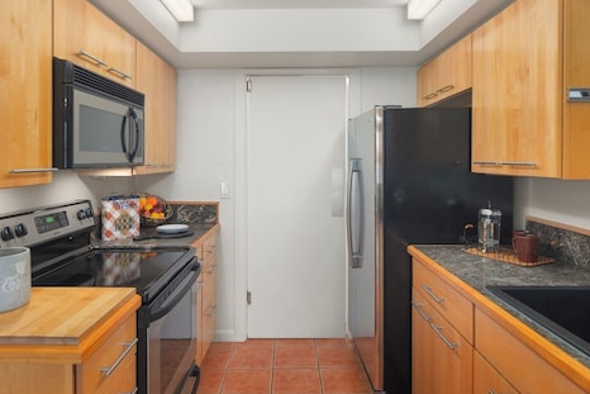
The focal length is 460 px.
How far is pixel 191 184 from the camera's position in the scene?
3.67m

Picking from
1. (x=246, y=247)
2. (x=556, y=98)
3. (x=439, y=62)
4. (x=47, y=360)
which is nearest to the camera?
(x=47, y=360)

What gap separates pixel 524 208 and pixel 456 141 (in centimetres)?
53

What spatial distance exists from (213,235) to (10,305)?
6.80 ft

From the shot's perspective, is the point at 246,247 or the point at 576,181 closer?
the point at 576,181

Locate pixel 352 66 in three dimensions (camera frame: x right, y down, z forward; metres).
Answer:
(0.45, -1.01, 3.63)

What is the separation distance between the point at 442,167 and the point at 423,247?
466 millimetres

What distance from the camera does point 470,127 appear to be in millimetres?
2618

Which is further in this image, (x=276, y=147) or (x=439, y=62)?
(x=276, y=147)

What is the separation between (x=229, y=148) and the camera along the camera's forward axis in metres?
3.68

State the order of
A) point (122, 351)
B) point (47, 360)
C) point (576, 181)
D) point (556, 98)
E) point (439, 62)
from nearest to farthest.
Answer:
point (47, 360)
point (122, 351)
point (556, 98)
point (576, 181)
point (439, 62)

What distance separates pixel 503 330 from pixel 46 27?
1.88m

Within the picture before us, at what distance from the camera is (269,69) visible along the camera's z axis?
12.1ft

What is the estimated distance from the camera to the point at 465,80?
2.61 metres

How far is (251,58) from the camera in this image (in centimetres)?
339

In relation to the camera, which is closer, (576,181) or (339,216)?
(576,181)

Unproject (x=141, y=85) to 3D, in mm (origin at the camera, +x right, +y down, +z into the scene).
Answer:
(-920, -662, 2758)

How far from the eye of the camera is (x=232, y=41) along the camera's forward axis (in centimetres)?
319

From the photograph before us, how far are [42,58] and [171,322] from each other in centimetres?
117

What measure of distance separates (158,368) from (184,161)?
214 cm

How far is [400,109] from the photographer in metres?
2.57

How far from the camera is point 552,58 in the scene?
177cm

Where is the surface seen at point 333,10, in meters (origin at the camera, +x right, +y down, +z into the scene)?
(0.26, -1.26, 3.18)
